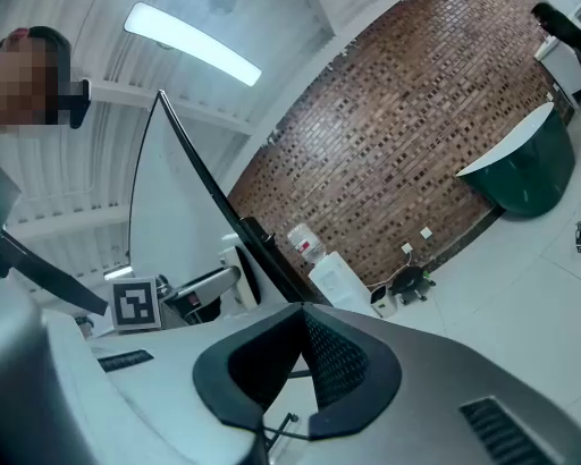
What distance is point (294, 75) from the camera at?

1.70 m

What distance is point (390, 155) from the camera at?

1.47 m

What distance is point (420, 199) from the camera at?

1.43 m

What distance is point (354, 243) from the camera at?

1.88 m

